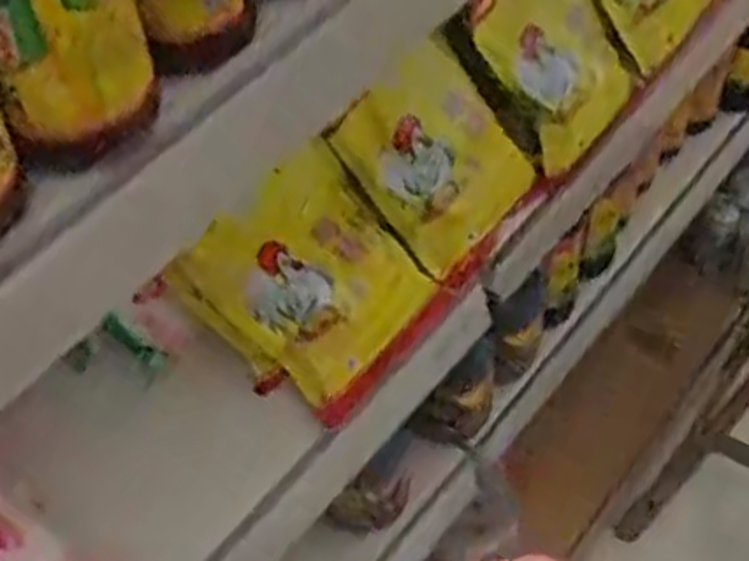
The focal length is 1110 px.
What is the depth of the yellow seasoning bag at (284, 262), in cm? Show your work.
Edge pixels: (217, 217), (378, 378)
Actual span ≈ 16.5 cm
Span in pixels = √((378 - 217)² + (378 - 217)²) = 228 px
Distance = focal length × actual span / span in pixels = 1110 × 16.5 / 228 = 80.3 cm
